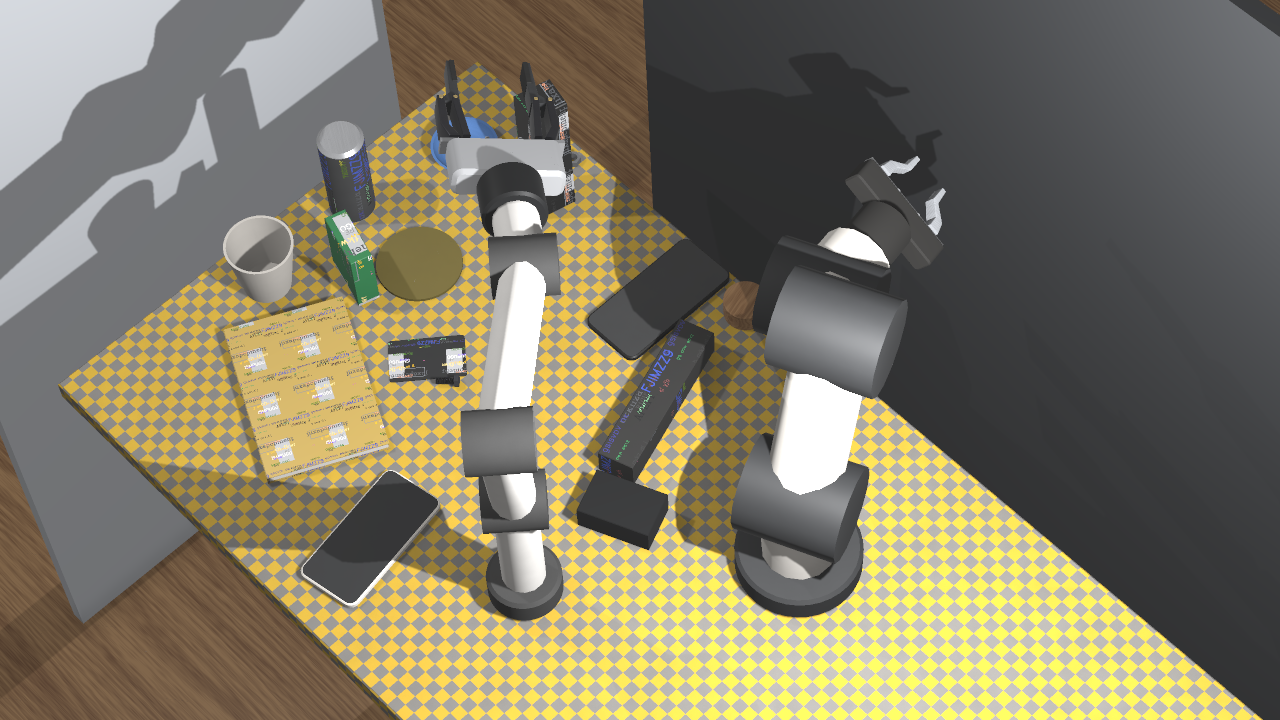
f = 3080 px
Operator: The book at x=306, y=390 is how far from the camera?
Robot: 3.40m
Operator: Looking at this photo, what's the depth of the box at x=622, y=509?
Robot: 3.28m
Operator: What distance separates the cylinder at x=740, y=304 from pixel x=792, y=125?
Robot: 0.42m
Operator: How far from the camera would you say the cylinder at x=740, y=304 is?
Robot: 3.42m
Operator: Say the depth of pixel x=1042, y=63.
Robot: 3.23m
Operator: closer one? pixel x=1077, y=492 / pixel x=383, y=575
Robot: pixel x=383, y=575
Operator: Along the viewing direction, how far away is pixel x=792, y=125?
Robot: 3.77m
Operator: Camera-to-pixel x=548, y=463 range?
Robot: 3.35m
